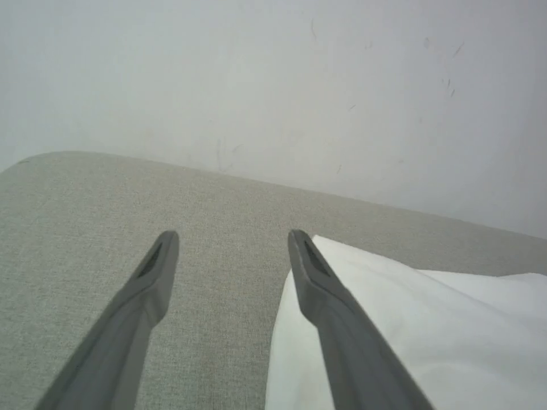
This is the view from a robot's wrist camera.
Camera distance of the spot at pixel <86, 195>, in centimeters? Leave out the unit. 31.0
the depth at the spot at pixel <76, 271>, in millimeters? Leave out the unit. 222
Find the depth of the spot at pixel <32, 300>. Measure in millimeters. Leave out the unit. 193
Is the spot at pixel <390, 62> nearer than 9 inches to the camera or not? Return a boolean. false
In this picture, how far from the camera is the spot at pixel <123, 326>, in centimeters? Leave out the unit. 6.2
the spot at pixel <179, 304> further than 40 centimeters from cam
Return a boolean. false
